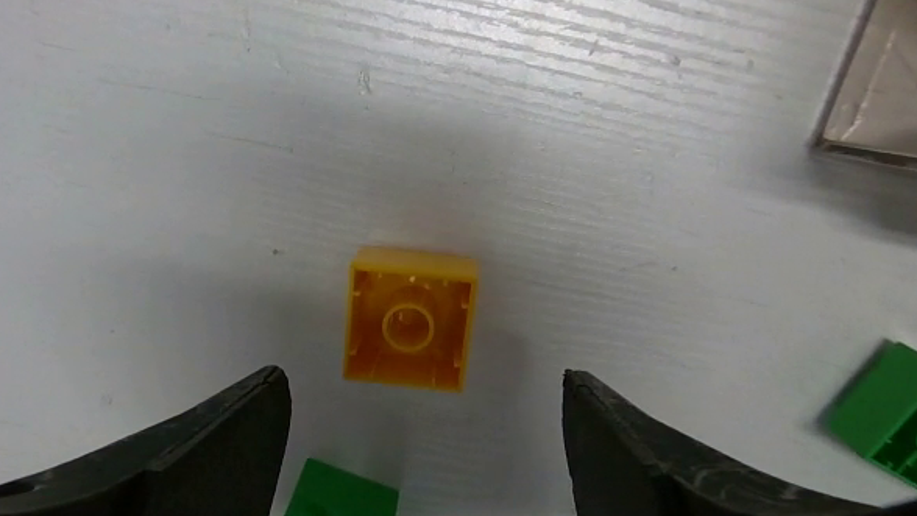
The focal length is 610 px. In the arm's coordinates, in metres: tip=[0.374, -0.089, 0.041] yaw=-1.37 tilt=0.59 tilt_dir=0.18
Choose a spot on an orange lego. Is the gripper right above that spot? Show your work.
Orange lego: pixel (410, 321)
Where the gripper would land: (424, 364)
Error right in the image ≈ -0.003 m
Error up in the image ≈ 0.011 m
Image right, in the arm's axes = (cos(yaw), sin(yaw)) = (cos(-1.37), sin(-1.37)) = (0.199, -0.980)
Image up, in the arm's axes = (-sin(yaw), cos(yaw)) = (0.980, 0.199)
Move = error right * image right + error up * image up = -0.003 * (0.199, -0.980) + 0.011 * (0.980, 0.199) = (0.010, 0.005) m
Target = tip + move = (0.374, -0.089) + (0.010, 0.005) = (0.384, -0.084) m
Distance to move = sqrt(0.010^2 + 0.005^2) = 0.011 m
Lined up (within 0.02 m)? 0.011 < 0.02, so yes
